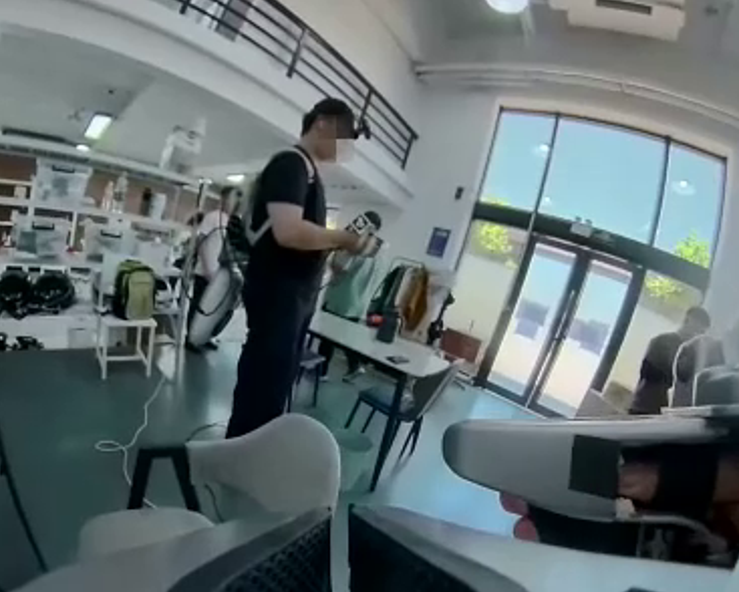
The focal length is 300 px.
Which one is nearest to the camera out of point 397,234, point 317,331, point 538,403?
point 317,331

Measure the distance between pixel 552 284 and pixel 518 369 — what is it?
1.324 meters

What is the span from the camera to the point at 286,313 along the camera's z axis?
1221mm

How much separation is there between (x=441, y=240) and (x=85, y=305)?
4540 millimetres

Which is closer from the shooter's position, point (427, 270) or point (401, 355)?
point (401, 355)

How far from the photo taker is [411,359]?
1.759 meters

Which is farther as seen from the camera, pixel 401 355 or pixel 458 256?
pixel 458 256

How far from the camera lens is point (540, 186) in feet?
14.355

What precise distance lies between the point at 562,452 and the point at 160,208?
3.030m

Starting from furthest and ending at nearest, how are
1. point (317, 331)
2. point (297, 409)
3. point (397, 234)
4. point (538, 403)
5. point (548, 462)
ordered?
point (397, 234), point (538, 403), point (297, 409), point (317, 331), point (548, 462)

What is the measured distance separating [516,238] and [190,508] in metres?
4.913

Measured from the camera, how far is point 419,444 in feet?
7.327

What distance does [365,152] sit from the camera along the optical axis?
3.933m

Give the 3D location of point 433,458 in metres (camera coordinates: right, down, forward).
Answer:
(0.514, 1.212, 2.088)

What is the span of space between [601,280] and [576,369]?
1.280m

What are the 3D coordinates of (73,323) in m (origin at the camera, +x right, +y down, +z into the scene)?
(-2.658, 0.127, 2.037)

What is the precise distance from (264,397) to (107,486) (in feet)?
2.811

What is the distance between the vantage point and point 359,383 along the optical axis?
10.436ft

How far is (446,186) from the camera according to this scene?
4.843m

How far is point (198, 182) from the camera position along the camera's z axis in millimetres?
2502

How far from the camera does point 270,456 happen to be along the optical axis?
0.612 metres

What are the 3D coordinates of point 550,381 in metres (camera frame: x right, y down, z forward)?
(2.631, 1.138, 3.977)

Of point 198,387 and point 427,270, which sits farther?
point 427,270
